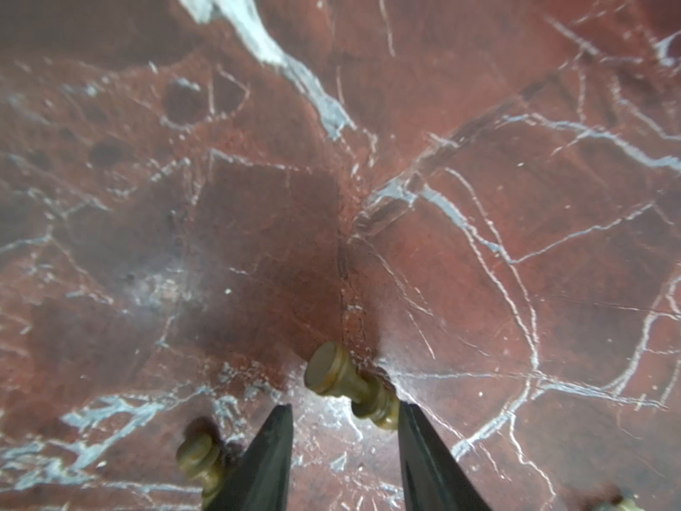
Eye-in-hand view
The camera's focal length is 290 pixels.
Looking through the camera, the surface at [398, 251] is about 10.4 cm away.
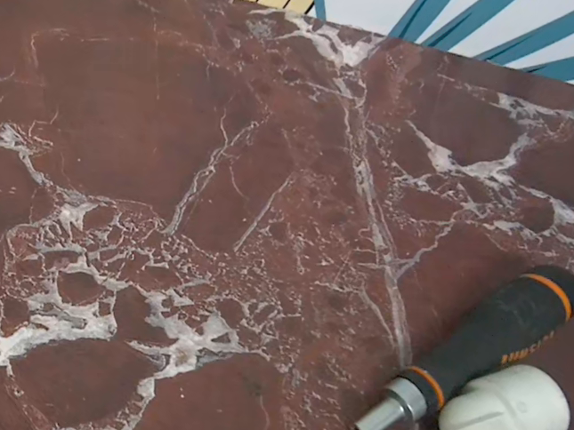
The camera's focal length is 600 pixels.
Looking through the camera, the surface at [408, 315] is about 39.5 cm away.
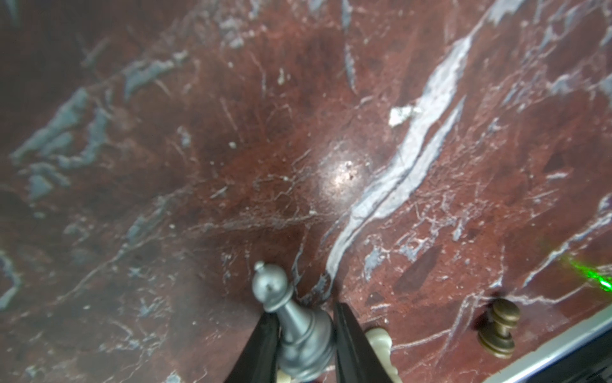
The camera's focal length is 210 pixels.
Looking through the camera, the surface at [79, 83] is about 5.5 cm away.
